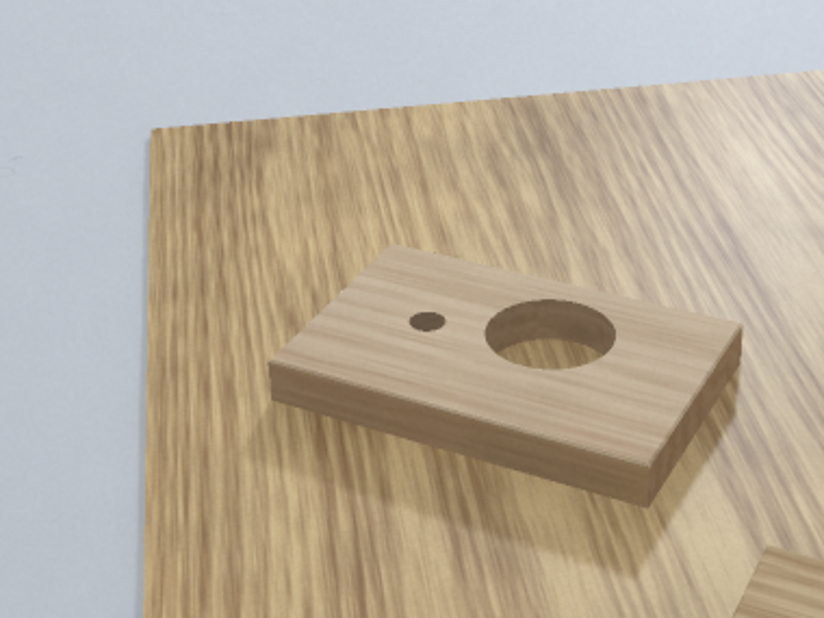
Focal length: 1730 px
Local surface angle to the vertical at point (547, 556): 90°
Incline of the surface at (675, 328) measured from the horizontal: 0°
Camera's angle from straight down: 58°
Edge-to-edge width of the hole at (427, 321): 0.8 centimetres
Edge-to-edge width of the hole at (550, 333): 2.7 centimetres
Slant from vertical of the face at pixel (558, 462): 0°
